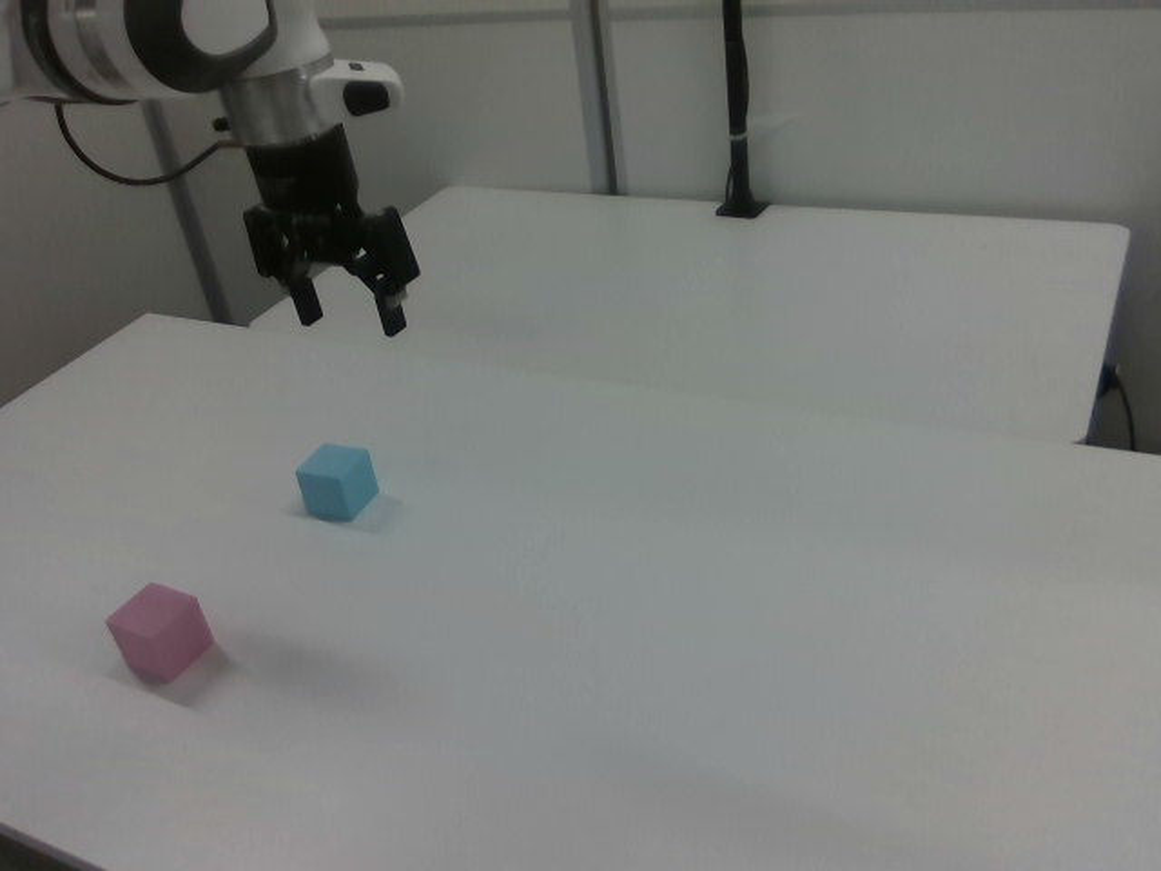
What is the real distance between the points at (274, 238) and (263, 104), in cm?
15.2
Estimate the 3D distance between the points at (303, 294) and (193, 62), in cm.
26.3
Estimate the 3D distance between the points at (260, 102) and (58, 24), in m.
0.135
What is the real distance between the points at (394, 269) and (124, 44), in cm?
24.6
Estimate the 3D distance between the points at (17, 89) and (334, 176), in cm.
21.5
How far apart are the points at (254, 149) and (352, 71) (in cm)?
10.1
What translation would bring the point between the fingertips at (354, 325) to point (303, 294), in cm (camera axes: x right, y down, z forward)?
-4.4, -2.6, 0.5
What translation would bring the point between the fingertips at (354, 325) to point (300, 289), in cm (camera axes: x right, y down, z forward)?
-4.6, -3.0, 0.0
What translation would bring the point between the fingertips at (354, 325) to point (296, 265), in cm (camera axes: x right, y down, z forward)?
-4.2, -4.6, -2.7
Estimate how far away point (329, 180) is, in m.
0.826
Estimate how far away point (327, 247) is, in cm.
85.7
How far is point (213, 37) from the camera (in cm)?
69.4
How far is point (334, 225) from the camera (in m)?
0.851
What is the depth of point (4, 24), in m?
0.707
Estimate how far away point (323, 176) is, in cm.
82.2
